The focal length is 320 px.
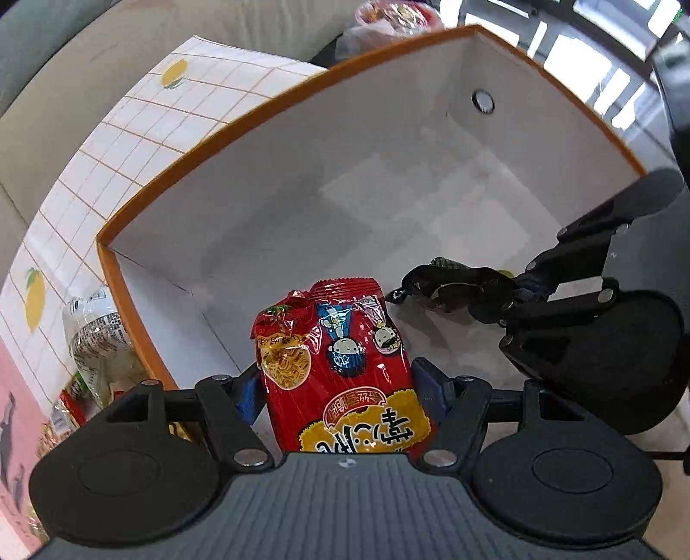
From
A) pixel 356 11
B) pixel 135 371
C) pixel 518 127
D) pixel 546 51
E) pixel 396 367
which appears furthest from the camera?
pixel 546 51

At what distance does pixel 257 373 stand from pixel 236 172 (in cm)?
11.1

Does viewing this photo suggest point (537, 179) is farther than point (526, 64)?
Yes

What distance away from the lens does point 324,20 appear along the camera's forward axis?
21.87 inches

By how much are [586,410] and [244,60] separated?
0.446m

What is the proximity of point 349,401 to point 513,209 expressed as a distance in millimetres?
226

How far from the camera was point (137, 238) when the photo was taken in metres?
0.144

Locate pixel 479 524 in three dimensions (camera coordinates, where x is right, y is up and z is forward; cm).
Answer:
(2.3, -4.0, 4.0)

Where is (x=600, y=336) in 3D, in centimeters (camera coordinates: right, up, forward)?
(8.0, -1.5, 7.7)

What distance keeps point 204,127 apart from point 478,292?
11.69 inches

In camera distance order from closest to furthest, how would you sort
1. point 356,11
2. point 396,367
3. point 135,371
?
point 396,367
point 135,371
point 356,11

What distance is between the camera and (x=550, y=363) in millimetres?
91

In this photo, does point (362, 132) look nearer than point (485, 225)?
Yes

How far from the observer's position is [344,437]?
111 millimetres

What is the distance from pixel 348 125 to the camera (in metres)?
0.195

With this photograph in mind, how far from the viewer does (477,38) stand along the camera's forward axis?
6.90 inches

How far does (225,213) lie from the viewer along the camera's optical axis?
0.605 ft

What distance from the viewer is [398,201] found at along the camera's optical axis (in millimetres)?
248

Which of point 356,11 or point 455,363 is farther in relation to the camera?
point 356,11

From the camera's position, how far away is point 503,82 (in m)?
0.194

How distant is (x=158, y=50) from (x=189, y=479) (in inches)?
22.58

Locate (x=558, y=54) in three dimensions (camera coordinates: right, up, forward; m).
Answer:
(1.173, 1.289, 1.120)

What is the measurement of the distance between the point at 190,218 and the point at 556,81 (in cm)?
26.2
